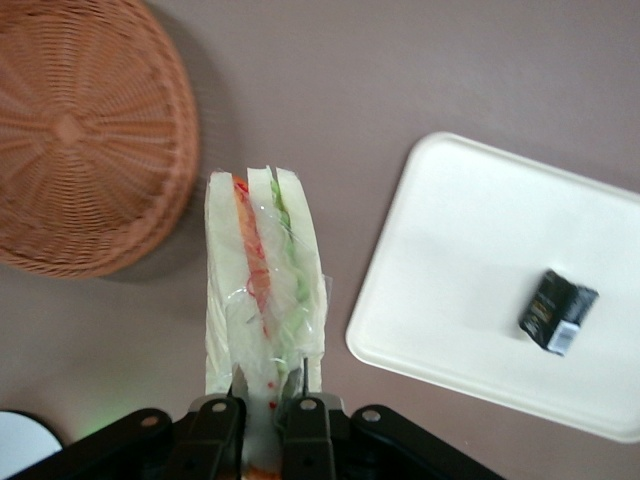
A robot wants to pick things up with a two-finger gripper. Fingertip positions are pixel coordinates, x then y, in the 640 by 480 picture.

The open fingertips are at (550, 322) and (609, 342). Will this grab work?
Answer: No

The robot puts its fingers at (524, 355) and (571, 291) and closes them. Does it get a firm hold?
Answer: No

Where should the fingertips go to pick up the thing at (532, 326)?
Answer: [[523, 339], [587, 278]]

